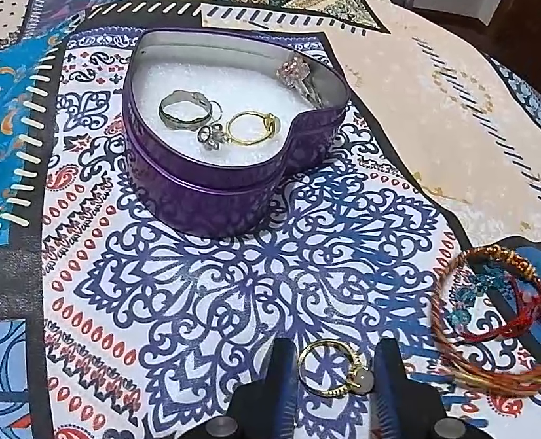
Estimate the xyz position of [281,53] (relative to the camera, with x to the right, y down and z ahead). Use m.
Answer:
(0.003, -0.082, 0.188)

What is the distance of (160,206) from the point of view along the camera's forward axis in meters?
0.14

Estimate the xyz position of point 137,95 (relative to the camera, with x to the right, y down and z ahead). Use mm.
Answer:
(-56, -51, 154)

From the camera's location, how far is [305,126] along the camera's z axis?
0.16 metres

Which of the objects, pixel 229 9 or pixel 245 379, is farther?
pixel 229 9

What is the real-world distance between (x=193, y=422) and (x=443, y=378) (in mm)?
81

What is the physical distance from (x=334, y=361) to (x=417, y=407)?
0.04 metres

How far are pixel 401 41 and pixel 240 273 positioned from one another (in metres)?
0.26

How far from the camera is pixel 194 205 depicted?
0.444 ft

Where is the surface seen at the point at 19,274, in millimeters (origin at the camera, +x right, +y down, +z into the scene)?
(-96, 18, 129)

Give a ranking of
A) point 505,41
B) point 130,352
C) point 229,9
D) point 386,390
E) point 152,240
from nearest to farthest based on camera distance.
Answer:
1. point 386,390
2. point 130,352
3. point 152,240
4. point 229,9
5. point 505,41

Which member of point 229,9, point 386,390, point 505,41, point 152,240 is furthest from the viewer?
point 505,41

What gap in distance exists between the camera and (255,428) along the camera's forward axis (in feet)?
0.26

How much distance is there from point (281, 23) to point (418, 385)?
256 millimetres

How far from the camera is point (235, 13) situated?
258 mm

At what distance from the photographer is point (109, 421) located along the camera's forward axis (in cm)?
10.6

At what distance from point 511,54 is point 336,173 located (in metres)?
2.05

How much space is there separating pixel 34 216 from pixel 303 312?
11.4 cm

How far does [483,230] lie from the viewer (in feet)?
0.53

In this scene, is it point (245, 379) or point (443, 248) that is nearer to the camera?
point (245, 379)

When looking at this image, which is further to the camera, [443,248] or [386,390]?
[443,248]

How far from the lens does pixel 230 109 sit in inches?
6.43

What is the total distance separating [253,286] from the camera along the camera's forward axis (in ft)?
0.45
